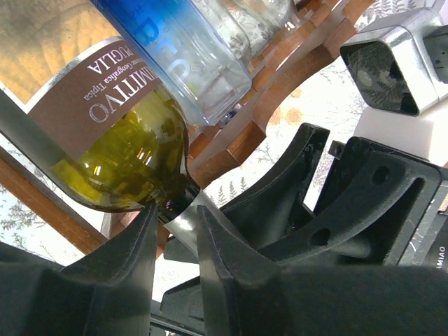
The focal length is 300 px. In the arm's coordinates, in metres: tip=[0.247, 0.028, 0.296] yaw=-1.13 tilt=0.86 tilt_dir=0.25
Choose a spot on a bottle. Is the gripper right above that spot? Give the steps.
Bottle: at (92, 122)
Going straight down, the gripper lands at: (177, 209)
Error right in the picture ≈ -0.038 m
Error up in the picture ≈ 0.039 m
Picture right, in the arm's axes = (cos(yaw), sin(yaw)) = (cos(-1.13), sin(-1.13)) = (0.427, -0.904)
Picture up, in the arm's axes = (-sin(yaw), cos(yaw)) = (0.904, 0.427)
Move = error right · picture right + error up · picture up = -0.038 · (0.427, -0.904) + 0.039 · (0.904, 0.427) = (0.019, 0.051) m
Target = tip + move = (0.247, 0.028) + (0.019, 0.051) = (0.266, 0.079) m
Length of the move = √(0.019² + 0.051²) = 0.054 m
Lined up (within 0.02 m)? 0.054 ≥ 0.02, so no
